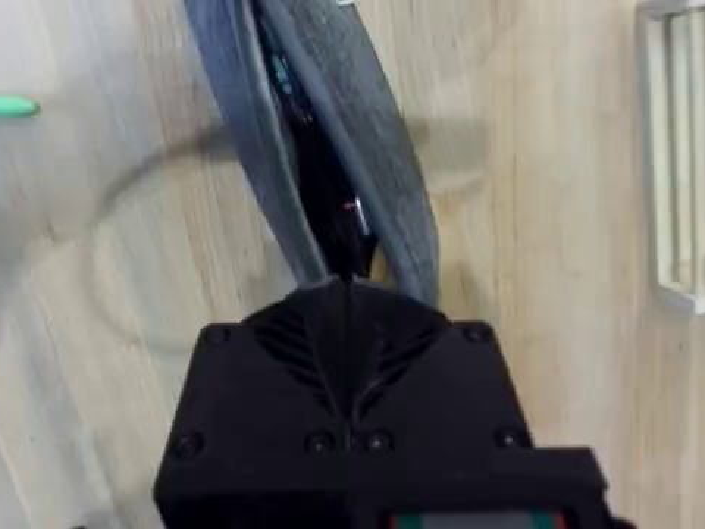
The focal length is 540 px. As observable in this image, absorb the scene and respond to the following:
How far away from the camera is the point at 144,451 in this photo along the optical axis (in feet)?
1.15

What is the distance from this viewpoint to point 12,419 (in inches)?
13.02

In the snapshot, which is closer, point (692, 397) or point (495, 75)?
point (495, 75)

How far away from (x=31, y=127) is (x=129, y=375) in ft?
0.51

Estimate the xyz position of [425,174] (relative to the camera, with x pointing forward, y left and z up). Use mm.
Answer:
(323, -44, 54)

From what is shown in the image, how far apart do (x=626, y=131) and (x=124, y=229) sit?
30.8cm

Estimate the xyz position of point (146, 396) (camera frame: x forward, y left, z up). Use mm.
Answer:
(339, 130, -83)

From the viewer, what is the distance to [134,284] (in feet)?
1.04

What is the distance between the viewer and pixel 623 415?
0.39 metres

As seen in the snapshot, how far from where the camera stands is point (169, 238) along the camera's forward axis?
0.31 m

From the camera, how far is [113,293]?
31.7cm

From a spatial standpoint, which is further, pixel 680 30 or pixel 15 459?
pixel 15 459

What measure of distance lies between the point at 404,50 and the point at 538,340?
0.21 meters

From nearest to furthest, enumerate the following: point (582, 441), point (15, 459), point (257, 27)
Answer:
1. point (257, 27)
2. point (15, 459)
3. point (582, 441)

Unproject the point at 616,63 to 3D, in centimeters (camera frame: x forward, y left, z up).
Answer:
(32.1, -15.7, 12.0)

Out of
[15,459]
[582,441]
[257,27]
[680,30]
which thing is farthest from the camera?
[582,441]

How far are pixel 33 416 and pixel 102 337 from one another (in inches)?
2.74

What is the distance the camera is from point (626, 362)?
380mm

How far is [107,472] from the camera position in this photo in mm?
350

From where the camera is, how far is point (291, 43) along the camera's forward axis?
0.666 feet

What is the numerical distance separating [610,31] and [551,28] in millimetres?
37

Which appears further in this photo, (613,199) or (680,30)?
(613,199)

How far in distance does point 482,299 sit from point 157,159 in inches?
8.52
